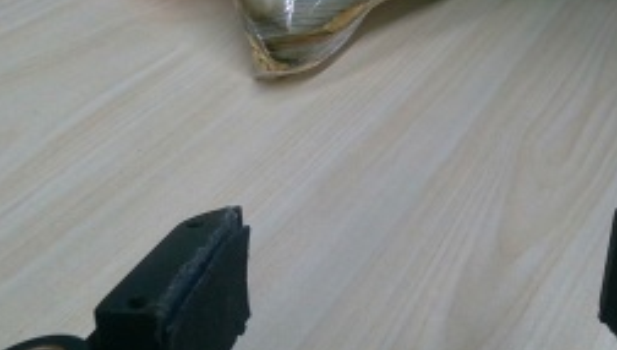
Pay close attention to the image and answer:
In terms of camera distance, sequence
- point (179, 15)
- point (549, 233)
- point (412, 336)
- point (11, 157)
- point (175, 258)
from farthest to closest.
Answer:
point (179, 15), point (11, 157), point (549, 233), point (412, 336), point (175, 258)

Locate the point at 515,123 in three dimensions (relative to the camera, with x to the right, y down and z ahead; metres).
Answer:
(0.085, -0.021, 0.211)

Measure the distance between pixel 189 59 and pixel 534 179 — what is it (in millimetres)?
149

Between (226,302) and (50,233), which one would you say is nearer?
(226,302)

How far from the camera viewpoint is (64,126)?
208 mm

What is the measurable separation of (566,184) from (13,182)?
0.637 ft

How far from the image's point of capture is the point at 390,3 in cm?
26.7

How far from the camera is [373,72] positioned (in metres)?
0.232

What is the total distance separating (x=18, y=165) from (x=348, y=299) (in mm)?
123

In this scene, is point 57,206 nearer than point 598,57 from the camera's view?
Yes

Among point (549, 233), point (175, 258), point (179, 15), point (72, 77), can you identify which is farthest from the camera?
point (179, 15)

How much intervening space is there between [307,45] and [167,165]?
7.5 cm

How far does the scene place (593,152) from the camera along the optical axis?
0.200 meters

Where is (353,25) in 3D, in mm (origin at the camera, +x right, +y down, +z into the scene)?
(20, -63, 229)

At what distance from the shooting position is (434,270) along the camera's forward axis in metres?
0.166

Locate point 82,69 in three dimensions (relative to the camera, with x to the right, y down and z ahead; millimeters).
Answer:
(-89, -42, 229)

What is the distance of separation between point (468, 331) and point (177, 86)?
0.147 meters

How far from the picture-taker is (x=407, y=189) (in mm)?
188

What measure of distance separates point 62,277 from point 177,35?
0.401 ft

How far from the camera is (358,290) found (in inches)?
6.39

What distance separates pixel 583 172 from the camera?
0.193m

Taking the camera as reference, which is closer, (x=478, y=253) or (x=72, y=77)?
(x=478, y=253)

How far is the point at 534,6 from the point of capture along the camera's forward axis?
27.0 cm
